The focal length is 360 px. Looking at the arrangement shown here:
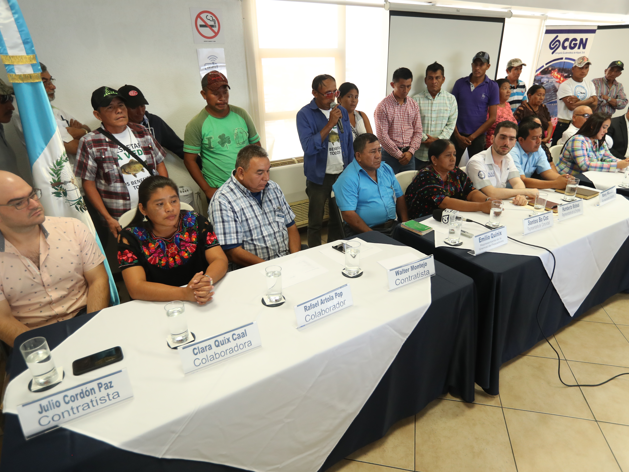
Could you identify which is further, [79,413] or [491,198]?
[491,198]

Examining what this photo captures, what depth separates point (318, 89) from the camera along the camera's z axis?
9.54ft

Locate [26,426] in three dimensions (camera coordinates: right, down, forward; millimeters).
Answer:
(-725, 479, 928)

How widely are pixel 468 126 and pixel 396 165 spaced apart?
1.21m

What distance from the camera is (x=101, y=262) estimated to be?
1725 mm

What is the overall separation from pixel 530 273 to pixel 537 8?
15.4 feet

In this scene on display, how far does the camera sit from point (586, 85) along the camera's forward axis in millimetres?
4576

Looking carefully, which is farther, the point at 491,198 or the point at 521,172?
the point at 521,172

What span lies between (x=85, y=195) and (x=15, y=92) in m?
0.88

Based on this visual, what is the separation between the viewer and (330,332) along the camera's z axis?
1.28m

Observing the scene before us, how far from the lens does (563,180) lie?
2659 mm

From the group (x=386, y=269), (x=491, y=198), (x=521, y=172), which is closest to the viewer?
(x=386, y=269)

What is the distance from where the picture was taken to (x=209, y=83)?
2.66 m

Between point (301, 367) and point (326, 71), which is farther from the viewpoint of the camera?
point (326, 71)

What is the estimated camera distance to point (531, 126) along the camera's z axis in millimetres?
2799

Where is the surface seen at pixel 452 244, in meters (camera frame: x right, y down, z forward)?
(0.71, 0.05, 1.84)

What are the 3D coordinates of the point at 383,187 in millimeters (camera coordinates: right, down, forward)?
(481, -334, 2495)

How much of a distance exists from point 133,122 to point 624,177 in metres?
3.76

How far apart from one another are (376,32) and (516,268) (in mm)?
3227

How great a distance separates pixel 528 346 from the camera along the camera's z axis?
6.60ft

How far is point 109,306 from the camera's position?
1671mm

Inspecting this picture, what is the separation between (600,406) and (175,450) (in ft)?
6.57

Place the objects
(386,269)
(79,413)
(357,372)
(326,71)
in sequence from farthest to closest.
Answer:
1. (326,71)
2. (386,269)
3. (357,372)
4. (79,413)
